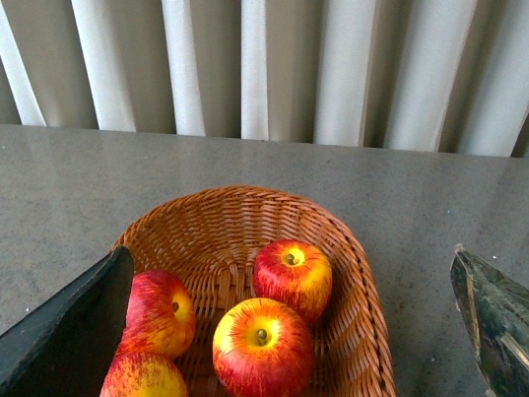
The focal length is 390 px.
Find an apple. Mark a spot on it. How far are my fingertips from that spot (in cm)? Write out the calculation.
Where the fingertips would meet: pixel (286, 260), depth ~ 10.2 cm
Apple: pixel (263, 350), depth ~ 26.3 cm
Forward = object depth - fingertip depth = 26.3 - 10.2 = 16.1 cm
Right of the fingertips ~ -0.1 cm
Down from the fingertips ~ 9.4 cm
Distance = sqrt(forward**2 + right**2 + down**2) = sqrt(16.1**2 + (-0.1)**2 + 9.4**2) = 18.6 cm
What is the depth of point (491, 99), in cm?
62.5
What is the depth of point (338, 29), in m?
0.573
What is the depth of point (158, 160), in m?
0.637
